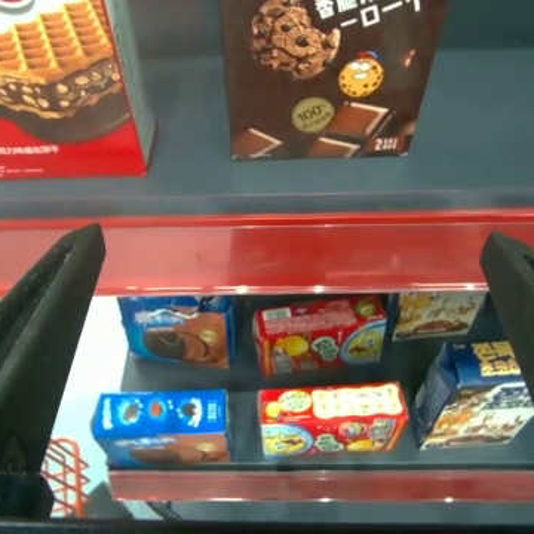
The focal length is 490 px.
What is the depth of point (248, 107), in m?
0.220
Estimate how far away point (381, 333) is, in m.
0.571
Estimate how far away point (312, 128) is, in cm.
22.9
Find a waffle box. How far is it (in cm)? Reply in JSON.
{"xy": [14, 68], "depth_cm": 19.7}
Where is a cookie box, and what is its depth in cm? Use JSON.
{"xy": [318, 420], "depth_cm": 49.0}
